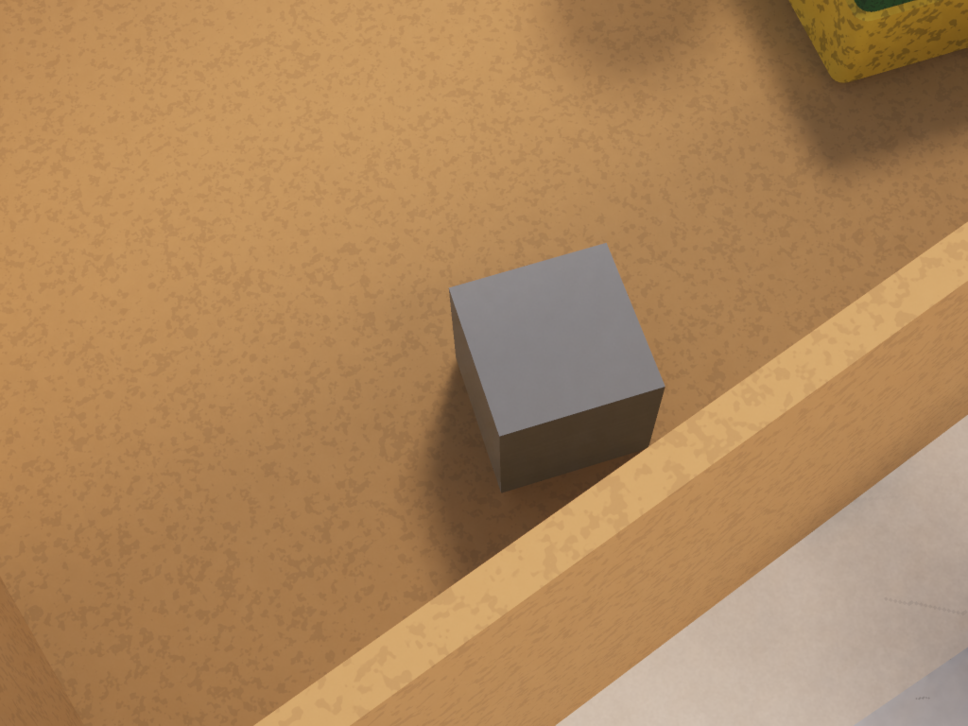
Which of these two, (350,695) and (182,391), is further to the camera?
(182,391)

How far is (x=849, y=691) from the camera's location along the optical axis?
0.24 m

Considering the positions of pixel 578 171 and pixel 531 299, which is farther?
pixel 578 171

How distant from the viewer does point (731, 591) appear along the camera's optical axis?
25.0cm

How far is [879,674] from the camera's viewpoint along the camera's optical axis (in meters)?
0.24

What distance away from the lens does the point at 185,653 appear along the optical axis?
0.25m

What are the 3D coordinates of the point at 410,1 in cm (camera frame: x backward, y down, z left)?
(-31.4, -9.1, 1.8)

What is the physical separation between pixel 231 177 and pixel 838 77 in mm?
146

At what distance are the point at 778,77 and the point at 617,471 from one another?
0.628ft

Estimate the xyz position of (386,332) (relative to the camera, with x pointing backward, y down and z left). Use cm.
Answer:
(-27.5, -0.7, 2.2)

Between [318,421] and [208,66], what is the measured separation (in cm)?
9.9

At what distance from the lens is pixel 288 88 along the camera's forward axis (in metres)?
0.30

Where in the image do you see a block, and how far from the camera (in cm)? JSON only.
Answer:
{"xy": [555, 366], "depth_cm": 23.5}

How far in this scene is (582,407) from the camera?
9.12 inches

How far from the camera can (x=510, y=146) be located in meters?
0.29

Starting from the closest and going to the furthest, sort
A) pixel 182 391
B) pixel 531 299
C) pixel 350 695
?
pixel 350 695, pixel 531 299, pixel 182 391

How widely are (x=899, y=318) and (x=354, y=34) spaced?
199 millimetres

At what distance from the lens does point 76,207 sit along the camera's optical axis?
0.954 feet
